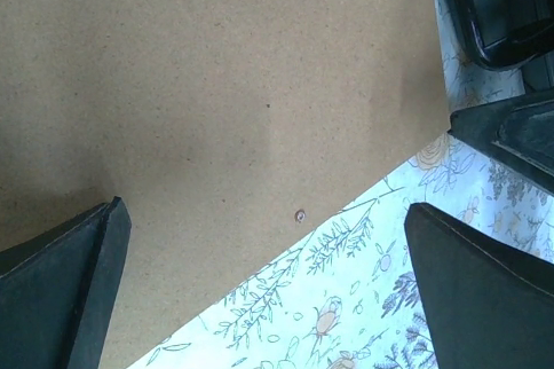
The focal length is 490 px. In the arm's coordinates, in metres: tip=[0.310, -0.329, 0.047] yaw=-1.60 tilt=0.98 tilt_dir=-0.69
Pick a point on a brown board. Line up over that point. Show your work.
Brown board: at (82, 34)
Where the gripper would land: (199, 187)
Offset right in the image ≈ -0.039 m
Offset up in the image ≈ 0.051 m
Image right, in the arm's axes = (cos(yaw), sin(yaw)) = (cos(-1.60), sin(-1.60)) = (-0.029, -1.000)
Image up, in the arm's axes = (-sin(yaw), cos(yaw)) = (1.000, -0.029)
Move = offset right × image right + offset up × image up = -0.039 × (-0.029, -1.000) + 0.051 × (1.000, -0.029) = (0.052, 0.038) m
Goal = tip + move = (0.310, -0.329) + (0.052, 0.038) = (0.362, -0.291) m
Distance to move = √(0.052² + 0.038²) = 0.064 m
Lined up before moving (within 0.02 m)? 0.064 ≥ 0.02, so no
